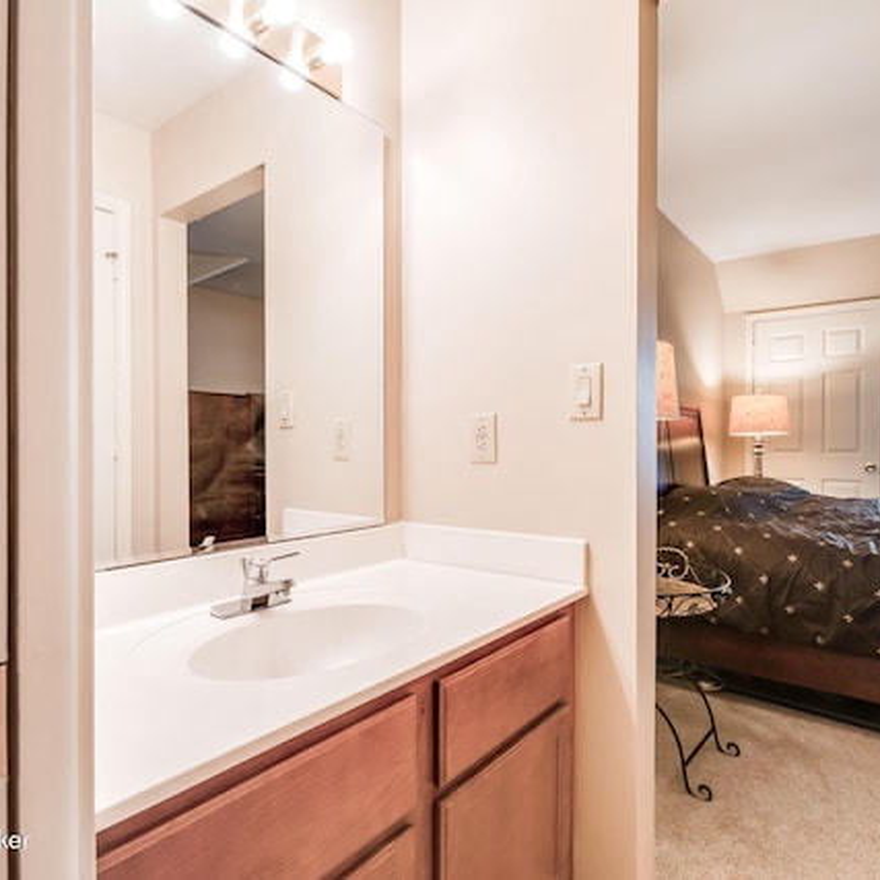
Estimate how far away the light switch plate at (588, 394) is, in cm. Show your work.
Edge pixels: (586, 362), (586, 420)
True size ≈ 12.9 cm
Size in the image = 420 − 362 = 58 px
Focal length ≈ 550 px
Depth = focal length × true size / size in the image = 550 × 12.9 / 58 = 122.3 cm
